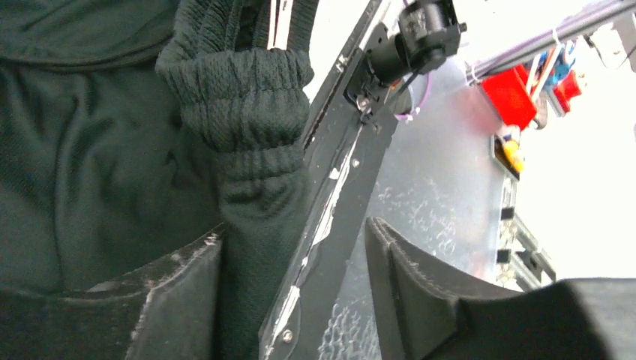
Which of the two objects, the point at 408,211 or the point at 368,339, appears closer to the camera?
the point at 368,339

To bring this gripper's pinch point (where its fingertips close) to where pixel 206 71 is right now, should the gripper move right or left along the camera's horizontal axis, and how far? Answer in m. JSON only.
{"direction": "left", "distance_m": 0.046}

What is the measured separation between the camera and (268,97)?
0.16 m

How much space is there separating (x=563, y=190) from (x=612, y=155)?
1.518ft

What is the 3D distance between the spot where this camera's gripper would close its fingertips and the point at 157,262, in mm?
71

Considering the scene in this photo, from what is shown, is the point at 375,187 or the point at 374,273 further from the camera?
the point at 375,187

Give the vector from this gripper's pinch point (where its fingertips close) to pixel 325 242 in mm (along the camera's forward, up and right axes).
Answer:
(253, -54, 12)

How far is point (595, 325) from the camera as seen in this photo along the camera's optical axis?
32mm

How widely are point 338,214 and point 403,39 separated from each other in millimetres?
263

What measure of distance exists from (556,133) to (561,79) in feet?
0.68

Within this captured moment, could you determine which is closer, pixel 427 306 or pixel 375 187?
pixel 427 306

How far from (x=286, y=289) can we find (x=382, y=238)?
26.7 cm

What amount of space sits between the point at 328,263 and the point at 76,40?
0.33m

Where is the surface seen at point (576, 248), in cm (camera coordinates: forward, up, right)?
(102.1, -20.6, 81.2)

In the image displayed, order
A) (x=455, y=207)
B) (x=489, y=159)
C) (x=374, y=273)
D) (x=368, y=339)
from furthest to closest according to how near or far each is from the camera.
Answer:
(x=489, y=159)
(x=455, y=207)
(x=368, y=339)
(x=374, y=273)

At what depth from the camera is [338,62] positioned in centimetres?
49.1

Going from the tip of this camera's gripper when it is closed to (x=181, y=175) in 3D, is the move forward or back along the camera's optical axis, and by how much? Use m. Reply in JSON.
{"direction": "forward", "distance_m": 0.137}

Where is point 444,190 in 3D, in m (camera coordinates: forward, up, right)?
(0.609, -0.013, 0.232)

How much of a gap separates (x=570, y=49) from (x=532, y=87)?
0.34m

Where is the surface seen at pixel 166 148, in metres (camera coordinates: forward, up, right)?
(0.276, 0.030, -0.131)

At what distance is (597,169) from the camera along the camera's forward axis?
1300mm

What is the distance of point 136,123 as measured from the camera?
25.9 centimetres

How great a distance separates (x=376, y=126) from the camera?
51.2 cm

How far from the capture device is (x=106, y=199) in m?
0.24

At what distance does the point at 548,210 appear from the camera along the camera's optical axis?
3.161 ft

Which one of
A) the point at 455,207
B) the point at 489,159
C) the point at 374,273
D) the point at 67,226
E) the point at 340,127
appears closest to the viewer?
the point at 374,273

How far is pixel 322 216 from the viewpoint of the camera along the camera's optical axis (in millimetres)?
409
